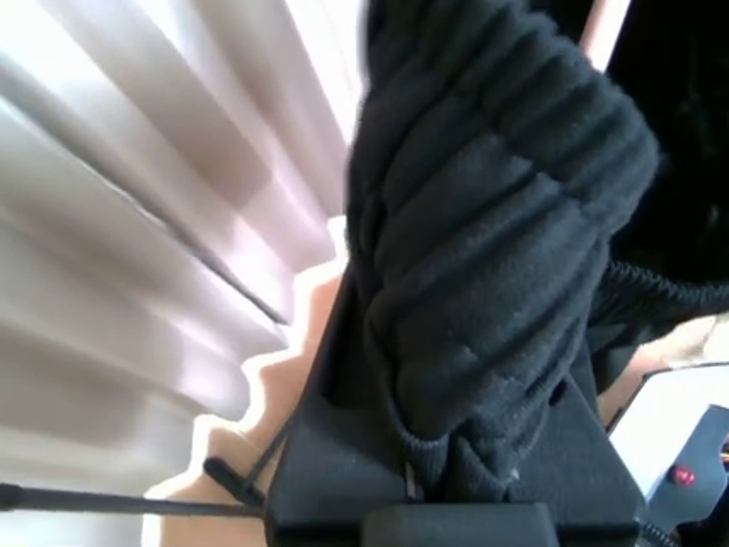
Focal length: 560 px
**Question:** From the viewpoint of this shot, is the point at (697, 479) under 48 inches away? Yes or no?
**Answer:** yes

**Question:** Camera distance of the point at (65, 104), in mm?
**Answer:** The point at (65, 104) sits about 711 millimeters away.

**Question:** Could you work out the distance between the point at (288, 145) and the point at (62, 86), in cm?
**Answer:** The distance is about 49.7 centimeters.

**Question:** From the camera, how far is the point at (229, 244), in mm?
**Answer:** Depth: 1080 millimeters.

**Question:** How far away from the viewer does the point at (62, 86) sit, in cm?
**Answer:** Close to 69.8 centimeters.

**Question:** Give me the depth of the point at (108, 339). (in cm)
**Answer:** Approximately 95.2 centimeters.

